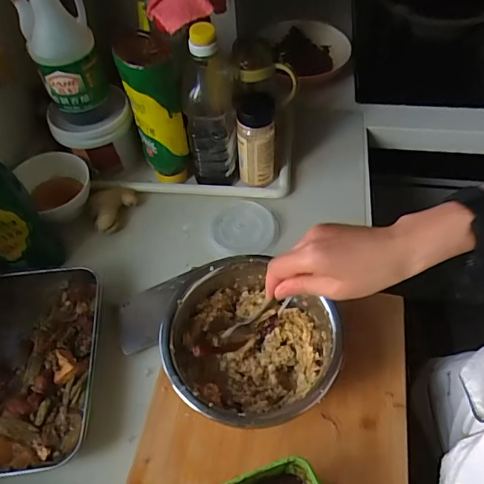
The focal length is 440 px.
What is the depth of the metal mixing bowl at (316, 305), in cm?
52.1
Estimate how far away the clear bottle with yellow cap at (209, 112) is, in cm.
67.6
